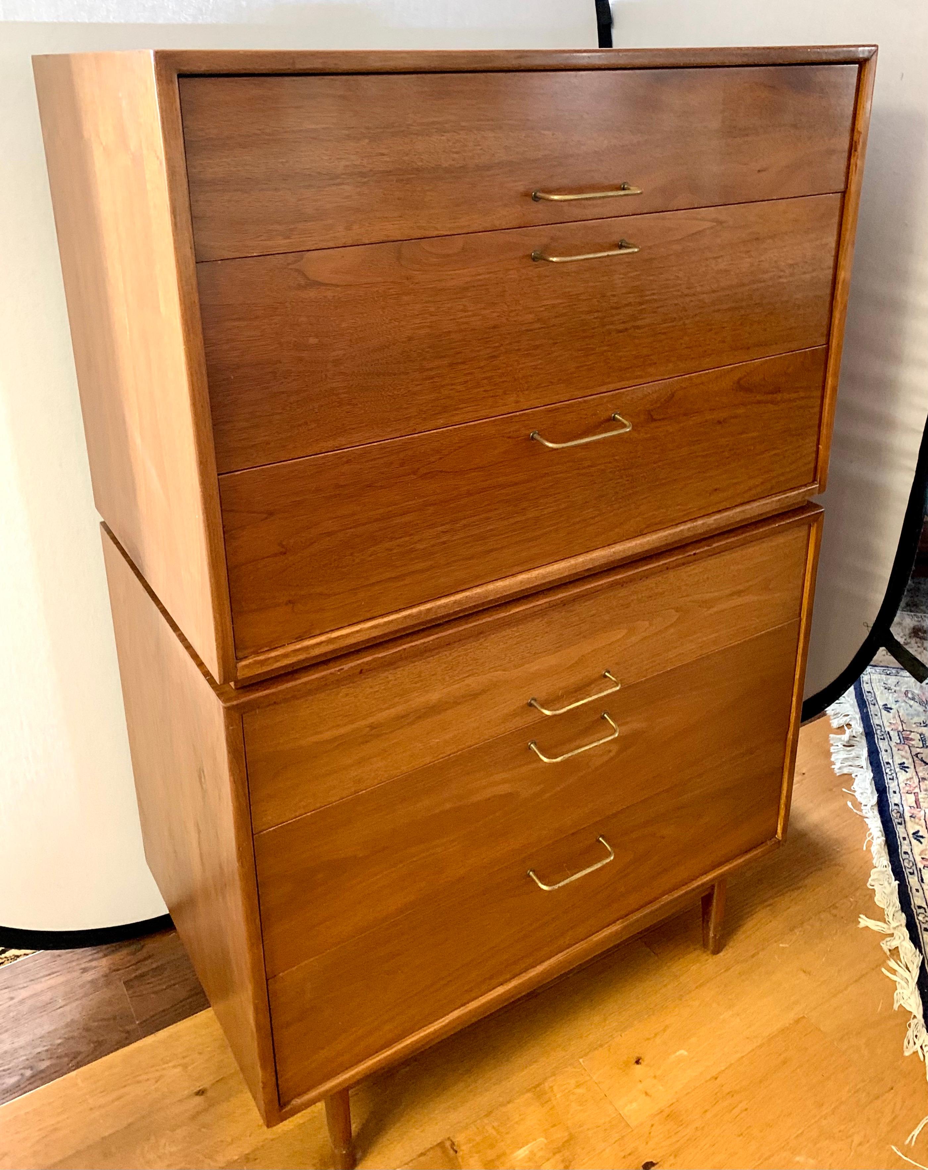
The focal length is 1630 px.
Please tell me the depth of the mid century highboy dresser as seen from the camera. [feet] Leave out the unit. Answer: 6.3
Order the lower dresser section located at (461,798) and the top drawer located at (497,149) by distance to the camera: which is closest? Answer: top drawer
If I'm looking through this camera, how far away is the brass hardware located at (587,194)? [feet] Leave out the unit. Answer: 6.2
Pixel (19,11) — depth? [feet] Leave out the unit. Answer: 6.8
